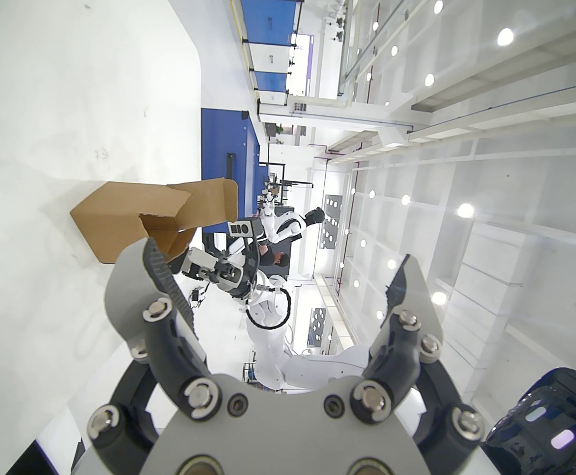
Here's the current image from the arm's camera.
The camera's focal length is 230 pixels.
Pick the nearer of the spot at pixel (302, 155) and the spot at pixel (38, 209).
The spot at pixel (38, 209)
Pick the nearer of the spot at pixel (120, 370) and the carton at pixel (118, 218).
The carton at pixel (118, 218)
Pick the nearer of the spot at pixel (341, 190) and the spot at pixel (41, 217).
The spot at pixel (41, 217)
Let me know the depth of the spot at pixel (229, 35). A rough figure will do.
Around 3.3 metres
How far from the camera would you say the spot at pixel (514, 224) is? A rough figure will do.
Around 3.8 metres
